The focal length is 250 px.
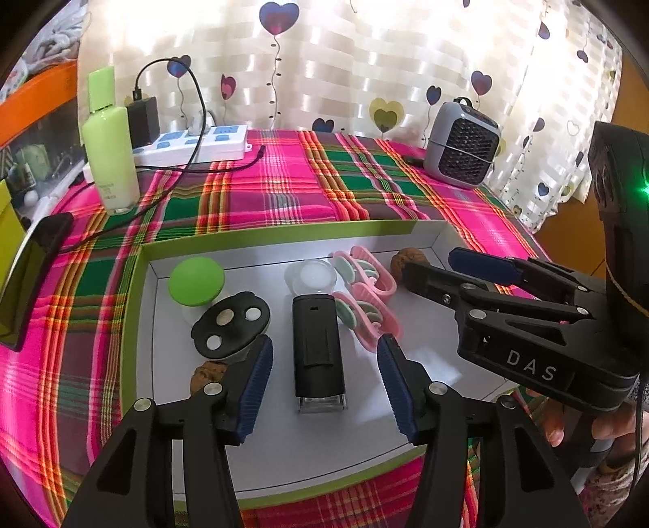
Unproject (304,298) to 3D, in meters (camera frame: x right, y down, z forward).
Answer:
(-0.011, 0.020, 0.142)

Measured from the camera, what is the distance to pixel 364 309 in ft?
0.505

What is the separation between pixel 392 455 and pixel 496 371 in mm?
77

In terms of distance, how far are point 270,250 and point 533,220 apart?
950mm

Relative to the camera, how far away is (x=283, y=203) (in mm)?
229

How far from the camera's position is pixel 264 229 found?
0.497 ft

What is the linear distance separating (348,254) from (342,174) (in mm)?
160

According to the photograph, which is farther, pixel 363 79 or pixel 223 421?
pixel 363 79

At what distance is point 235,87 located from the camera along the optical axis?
32.4 cm

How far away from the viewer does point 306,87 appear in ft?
1.157

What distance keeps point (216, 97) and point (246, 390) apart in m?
0.454

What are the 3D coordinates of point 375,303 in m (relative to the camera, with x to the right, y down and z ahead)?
(0.032, 0.025, 0.154)

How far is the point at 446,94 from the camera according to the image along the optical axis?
389 millimetres

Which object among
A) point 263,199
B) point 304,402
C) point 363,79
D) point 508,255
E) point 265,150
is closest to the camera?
point 304,402

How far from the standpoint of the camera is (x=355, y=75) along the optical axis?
35.9cm

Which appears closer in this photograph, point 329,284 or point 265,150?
point 329,284

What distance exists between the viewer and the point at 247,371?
0.085m

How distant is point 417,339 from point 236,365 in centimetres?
12.1

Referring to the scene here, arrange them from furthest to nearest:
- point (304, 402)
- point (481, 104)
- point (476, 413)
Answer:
point (481, 104) > point (304, 402) > point (476, 413)

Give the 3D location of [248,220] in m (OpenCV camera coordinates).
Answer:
(-0.066, -0.038, 0.208)

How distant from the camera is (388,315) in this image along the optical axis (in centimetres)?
14.9

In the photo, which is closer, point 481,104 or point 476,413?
point 476,413

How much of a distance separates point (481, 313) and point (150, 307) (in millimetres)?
175
